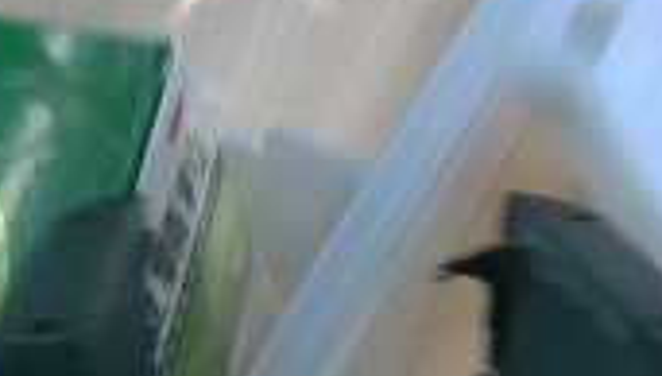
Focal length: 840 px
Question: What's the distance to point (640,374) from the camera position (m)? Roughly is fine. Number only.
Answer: 0.07

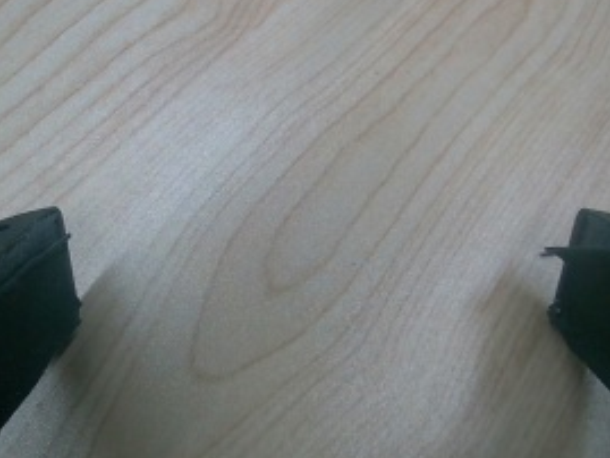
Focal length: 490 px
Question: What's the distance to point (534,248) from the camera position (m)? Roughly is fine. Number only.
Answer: 0.10

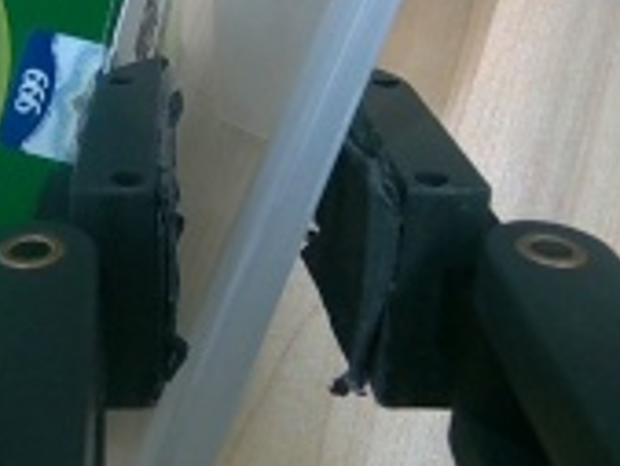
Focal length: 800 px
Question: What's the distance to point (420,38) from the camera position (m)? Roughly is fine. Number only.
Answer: 0.18

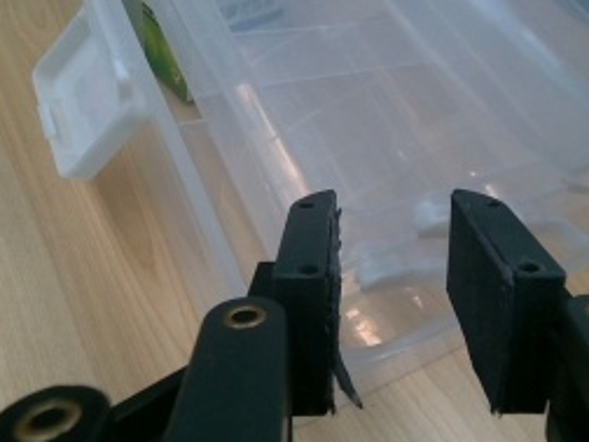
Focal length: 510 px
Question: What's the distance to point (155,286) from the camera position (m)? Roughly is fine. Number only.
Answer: 0.25

